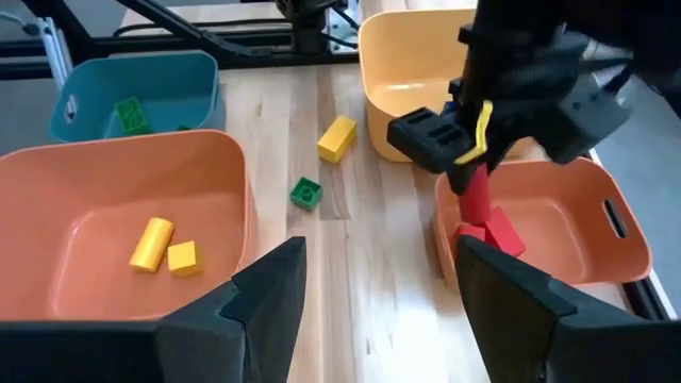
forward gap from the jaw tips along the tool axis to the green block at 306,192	33 cm.
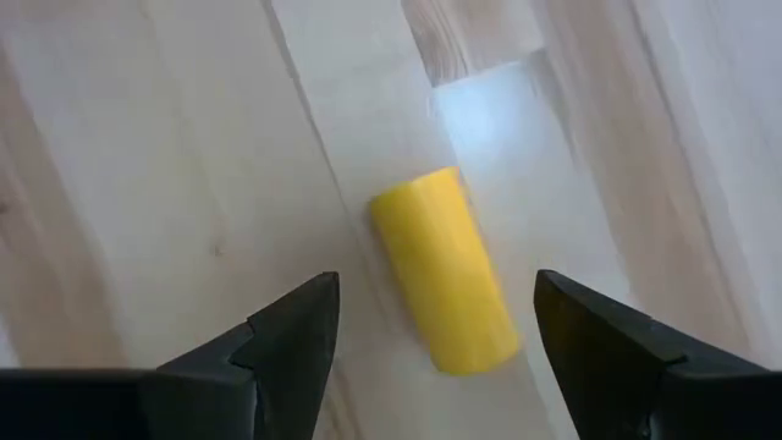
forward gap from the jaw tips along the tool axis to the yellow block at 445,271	1 cm.
